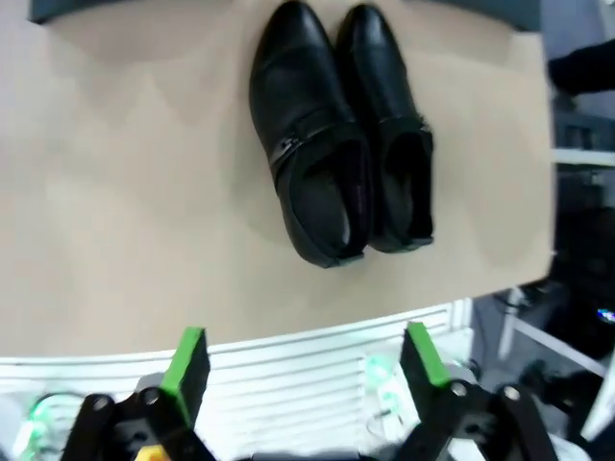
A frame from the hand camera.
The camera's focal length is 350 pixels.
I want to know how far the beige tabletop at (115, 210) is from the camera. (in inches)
It's about 12.7 inches away.

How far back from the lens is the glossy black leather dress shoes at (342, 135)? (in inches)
Roughly 10.9 inches from the viewpoint.

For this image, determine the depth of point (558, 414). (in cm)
The camera is 154.3 centimetres from point (558, 414).

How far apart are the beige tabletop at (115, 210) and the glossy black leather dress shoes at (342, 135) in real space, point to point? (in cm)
Roughly 23.8 centimetres.

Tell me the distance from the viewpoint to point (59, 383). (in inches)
About 17.7 inches.

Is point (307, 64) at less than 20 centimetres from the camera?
No

